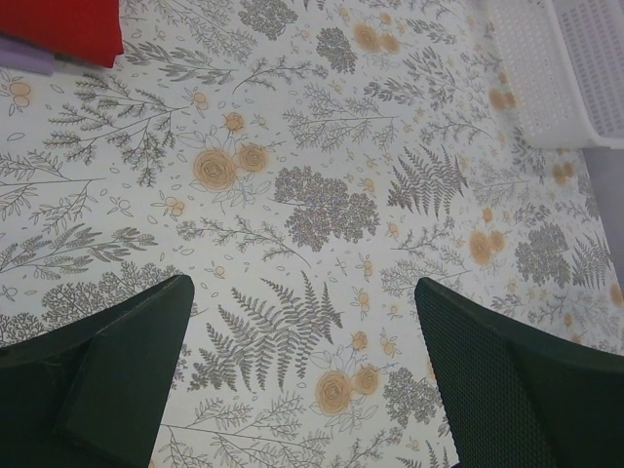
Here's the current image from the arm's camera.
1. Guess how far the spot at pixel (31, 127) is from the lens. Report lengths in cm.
28.6 centimeters
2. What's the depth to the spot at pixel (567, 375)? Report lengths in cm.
6.2 centimeters
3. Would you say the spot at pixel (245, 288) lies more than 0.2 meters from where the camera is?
yes
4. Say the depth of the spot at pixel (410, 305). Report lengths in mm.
433 millimeters
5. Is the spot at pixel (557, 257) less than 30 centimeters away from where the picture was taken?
no
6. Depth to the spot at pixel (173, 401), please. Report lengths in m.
0.295 meters
